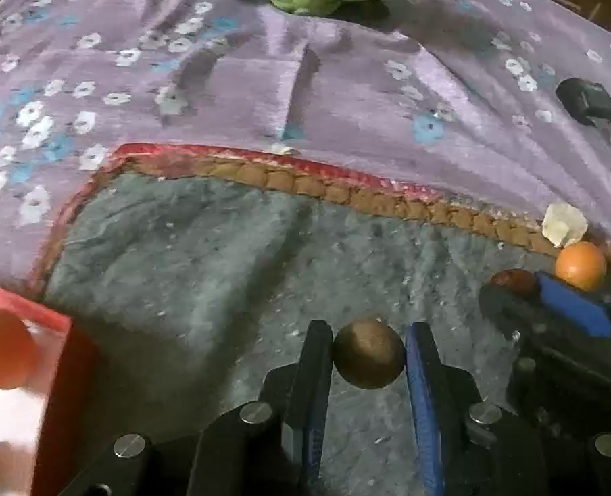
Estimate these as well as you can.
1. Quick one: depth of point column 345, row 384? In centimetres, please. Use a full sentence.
From where the picture was taken, point column 345, row 384 is about 17.4 cm away.
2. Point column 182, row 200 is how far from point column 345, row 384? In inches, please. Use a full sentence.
In the real scene, point column 345, row 384 and point column 182, row 200 are separated by 4.7 in, point to point.
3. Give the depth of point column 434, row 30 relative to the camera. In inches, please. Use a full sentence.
Point column 434, row 30 appears at a camera distance of 13.4 in.
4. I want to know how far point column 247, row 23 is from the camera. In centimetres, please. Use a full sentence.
Looking through the camera, point column 247, row 23 is about 31.1 cm away.
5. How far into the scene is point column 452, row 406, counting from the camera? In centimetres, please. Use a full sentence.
The camera sees point column 452, row 406 at a depth of 8.0 cm.
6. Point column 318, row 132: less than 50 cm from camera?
Yep.
